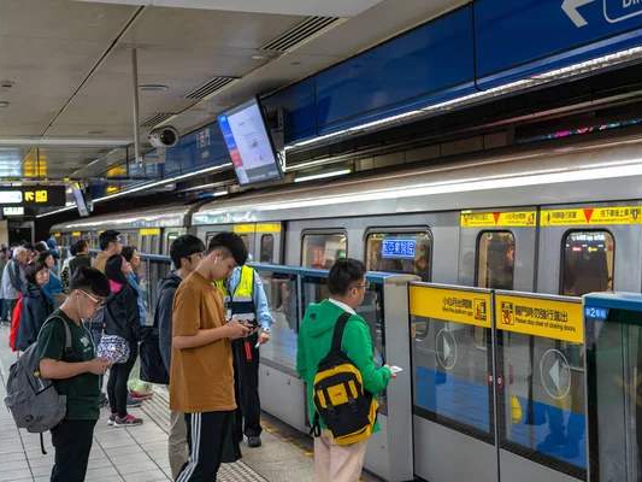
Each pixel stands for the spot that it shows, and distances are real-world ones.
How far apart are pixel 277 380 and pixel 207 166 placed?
5.01 meters

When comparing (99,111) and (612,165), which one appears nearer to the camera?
(612,165)

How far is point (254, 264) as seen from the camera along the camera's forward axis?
739 cm

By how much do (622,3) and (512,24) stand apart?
96 centimetres

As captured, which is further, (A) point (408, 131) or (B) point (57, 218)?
(B) point (57, 218)

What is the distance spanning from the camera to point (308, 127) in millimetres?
8046

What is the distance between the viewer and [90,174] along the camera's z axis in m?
18.5

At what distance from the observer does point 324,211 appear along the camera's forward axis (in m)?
7.47

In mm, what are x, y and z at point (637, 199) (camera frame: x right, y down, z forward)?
(1684, -221, 4027)

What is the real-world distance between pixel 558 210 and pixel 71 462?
3.09 meters

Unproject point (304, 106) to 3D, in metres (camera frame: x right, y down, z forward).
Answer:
(-0.18, -1.45, 8.12)

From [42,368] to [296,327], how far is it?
3174 mm

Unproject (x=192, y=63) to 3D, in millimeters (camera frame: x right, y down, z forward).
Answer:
(-1240, -1709, 7247)

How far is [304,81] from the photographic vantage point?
809 centimetres

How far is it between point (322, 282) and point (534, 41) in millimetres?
2521

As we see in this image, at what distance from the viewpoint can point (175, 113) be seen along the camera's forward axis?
1032cm

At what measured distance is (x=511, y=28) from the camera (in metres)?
4.84

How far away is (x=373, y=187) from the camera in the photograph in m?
6.70

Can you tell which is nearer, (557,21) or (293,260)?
(557,21)

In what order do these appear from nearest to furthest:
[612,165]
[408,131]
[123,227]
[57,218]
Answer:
[612,165] → [408,131] → [123,227] → [57,218]

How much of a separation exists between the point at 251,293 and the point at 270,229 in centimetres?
289

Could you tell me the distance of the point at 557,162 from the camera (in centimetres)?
470

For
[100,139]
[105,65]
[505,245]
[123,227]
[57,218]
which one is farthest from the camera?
[57,218]
